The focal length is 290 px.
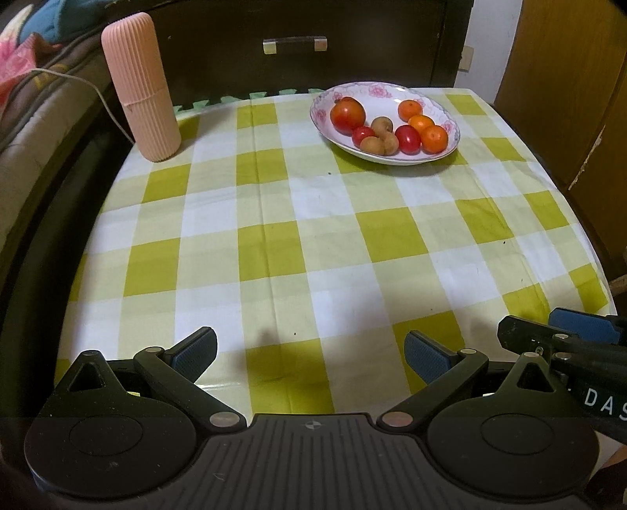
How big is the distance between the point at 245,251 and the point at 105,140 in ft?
1.016

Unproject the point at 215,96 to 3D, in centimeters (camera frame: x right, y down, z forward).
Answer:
(-15.4, -26.6, 39.2)

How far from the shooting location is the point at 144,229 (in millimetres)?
263

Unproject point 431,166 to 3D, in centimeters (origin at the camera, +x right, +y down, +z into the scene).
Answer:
(14.0, -11.6, 31.1)

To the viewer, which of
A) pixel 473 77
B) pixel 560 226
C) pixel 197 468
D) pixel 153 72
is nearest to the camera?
pixel 197 468

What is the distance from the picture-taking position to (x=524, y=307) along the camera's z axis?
0.219 meters

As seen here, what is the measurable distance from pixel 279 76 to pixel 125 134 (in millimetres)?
249

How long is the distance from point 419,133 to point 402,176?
0.208ft

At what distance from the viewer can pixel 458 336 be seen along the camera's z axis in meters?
0.210

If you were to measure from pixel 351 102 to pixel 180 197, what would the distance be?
0.719ft

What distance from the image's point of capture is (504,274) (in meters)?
0.238

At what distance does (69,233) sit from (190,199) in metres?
0.154

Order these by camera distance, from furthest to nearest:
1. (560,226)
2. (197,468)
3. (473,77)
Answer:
(473,77)
(560,226)
(197,468)

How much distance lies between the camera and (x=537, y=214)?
0.273m

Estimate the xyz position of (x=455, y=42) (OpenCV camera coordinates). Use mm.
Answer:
(229, -356, 327)

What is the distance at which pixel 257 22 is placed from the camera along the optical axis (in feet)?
0.981

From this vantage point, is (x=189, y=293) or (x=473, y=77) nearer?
(x=189, y=293)

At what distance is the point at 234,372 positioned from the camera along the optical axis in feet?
0.642

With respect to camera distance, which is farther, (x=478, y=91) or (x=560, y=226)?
(x=478, y=91)

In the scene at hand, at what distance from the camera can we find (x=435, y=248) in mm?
254

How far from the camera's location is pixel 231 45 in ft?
1.061

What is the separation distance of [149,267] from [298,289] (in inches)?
5.46
